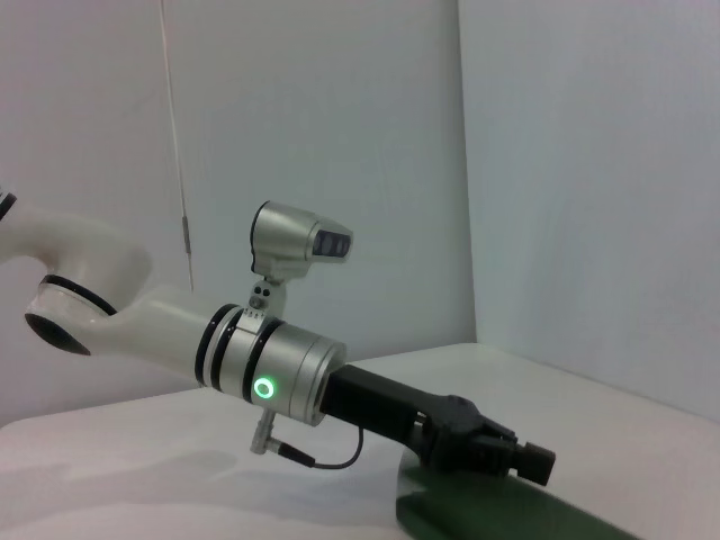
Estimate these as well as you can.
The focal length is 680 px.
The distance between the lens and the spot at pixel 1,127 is 69.5 centimetres.
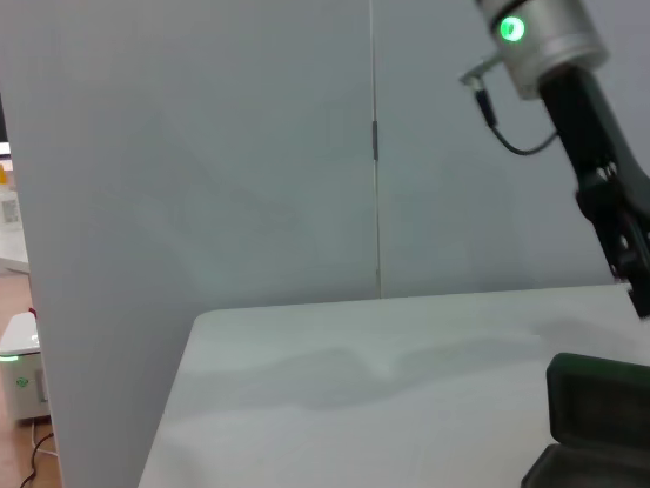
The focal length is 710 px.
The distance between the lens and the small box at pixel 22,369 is 167.0 centimetres.
